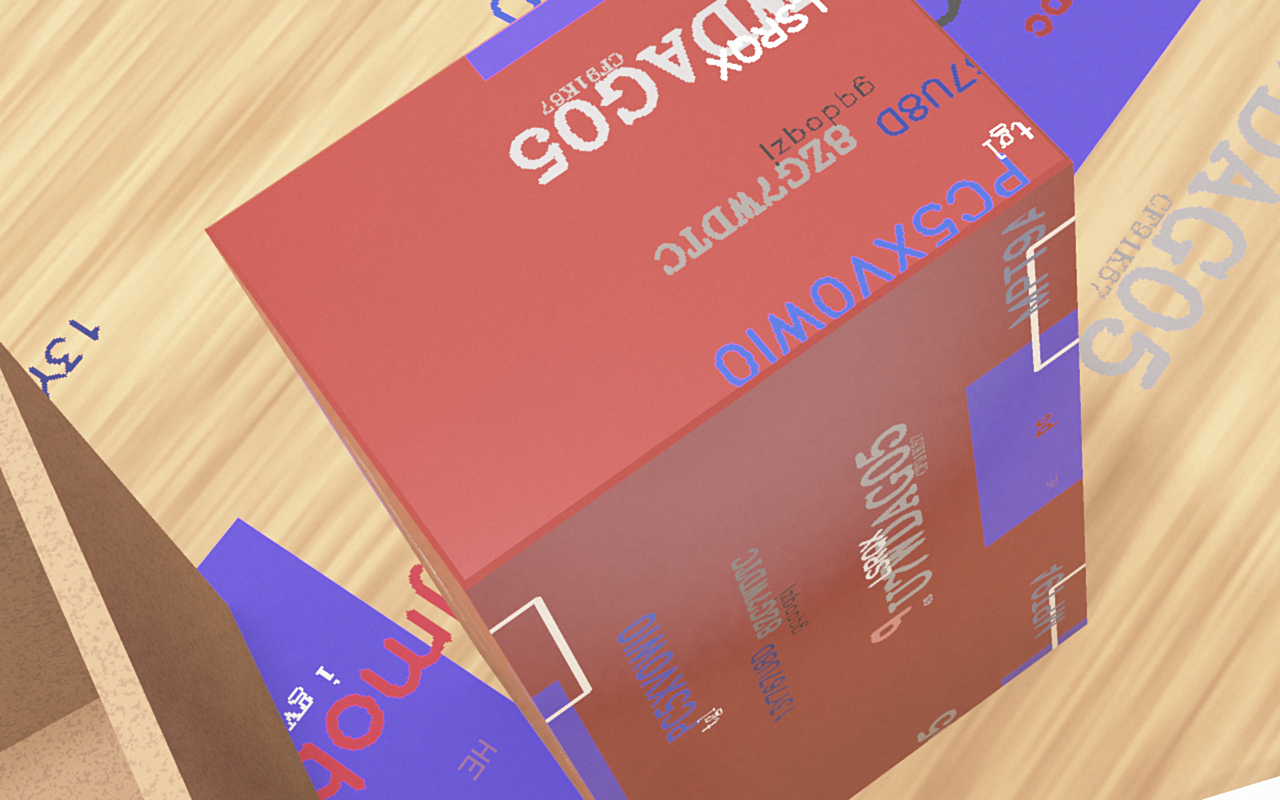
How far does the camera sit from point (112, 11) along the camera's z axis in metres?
0.548

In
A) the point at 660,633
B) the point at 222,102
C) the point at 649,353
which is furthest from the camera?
the point at 222,102

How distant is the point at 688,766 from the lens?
381 millimetres

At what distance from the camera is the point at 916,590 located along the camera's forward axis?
38.3cm

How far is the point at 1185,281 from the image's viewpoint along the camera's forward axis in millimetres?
474

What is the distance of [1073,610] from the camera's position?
1.431 ft

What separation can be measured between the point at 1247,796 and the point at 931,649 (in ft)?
0.192

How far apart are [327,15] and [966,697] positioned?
21.1 cm

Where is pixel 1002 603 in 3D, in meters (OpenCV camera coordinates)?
(0.060, 0.034, 0.411)

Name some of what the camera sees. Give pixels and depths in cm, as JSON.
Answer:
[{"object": "box", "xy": [706, 377], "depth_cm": 30.1}]

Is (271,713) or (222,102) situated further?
(222,102)

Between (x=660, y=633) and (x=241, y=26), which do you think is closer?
(x=660, y=633)

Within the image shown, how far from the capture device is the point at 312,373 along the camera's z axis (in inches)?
12.25

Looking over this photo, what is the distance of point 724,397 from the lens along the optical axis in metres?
0.299

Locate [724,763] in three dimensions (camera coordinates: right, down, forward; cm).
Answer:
(1.3, 5.7, 38.9)

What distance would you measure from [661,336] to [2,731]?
213 millimetres

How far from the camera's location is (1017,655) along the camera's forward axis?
1.431ft

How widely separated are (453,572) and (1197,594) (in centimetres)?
19.5
